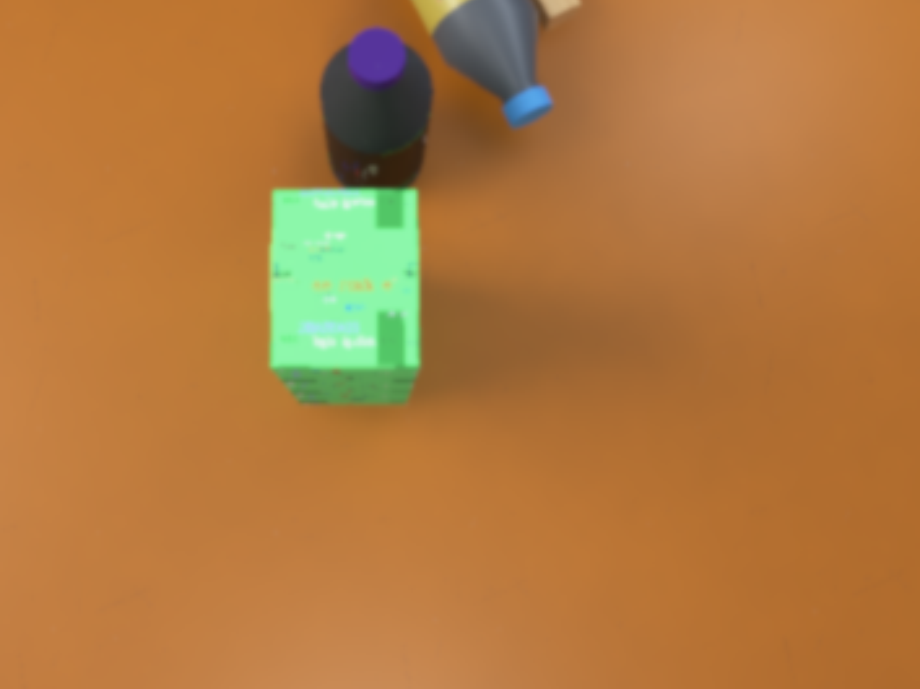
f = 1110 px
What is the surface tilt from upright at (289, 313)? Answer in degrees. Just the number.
90
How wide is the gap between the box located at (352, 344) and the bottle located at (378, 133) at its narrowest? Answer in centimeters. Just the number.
5.2
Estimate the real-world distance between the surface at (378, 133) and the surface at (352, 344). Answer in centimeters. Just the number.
15.7
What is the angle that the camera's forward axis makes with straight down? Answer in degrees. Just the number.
9
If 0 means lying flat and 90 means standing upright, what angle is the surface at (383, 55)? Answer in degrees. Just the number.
0
